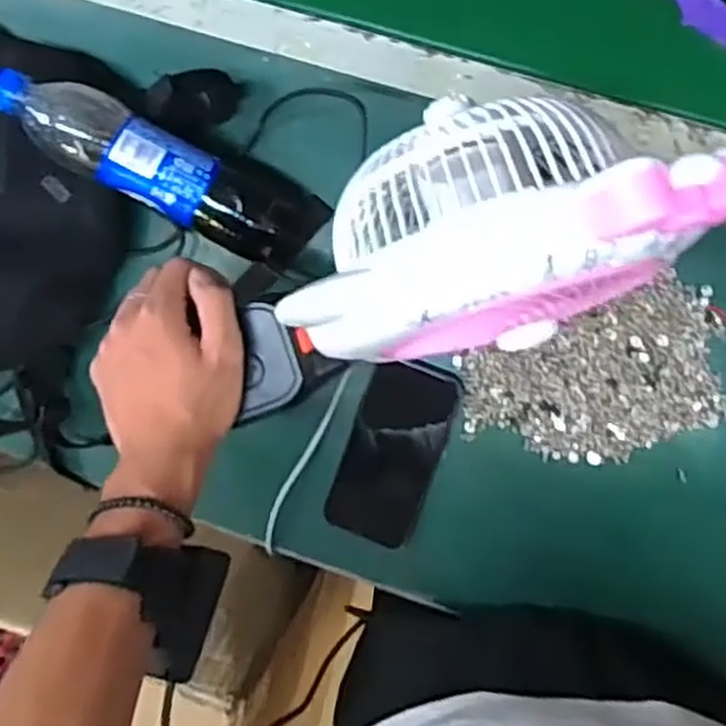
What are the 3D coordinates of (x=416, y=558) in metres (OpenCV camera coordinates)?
(0.045, 0.145, 0.660)

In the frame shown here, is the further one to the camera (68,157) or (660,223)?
(68,157)

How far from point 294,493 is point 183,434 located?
20.8 cm

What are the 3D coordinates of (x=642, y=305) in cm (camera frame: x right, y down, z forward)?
(22.2, -4.9, 60.6)

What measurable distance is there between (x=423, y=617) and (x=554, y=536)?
4.86 inches

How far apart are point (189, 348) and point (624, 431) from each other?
0.342 metres

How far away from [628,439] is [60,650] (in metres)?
0.420

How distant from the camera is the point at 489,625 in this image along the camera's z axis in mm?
671

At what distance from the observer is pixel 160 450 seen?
1.608 feet

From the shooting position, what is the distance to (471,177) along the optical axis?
414 mm

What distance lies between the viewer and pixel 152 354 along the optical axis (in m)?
0.490

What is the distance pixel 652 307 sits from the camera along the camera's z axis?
1.985 ft

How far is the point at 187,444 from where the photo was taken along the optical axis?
493mm

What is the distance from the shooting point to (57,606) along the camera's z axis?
43.7cm

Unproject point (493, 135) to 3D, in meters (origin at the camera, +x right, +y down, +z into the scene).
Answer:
(0.074, -0.129, 0.417)

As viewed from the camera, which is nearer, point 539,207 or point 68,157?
point 539,207

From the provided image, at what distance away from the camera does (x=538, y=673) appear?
66.6 cm

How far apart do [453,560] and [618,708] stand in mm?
166

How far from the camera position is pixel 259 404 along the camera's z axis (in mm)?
526

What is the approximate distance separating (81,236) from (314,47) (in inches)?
9.70
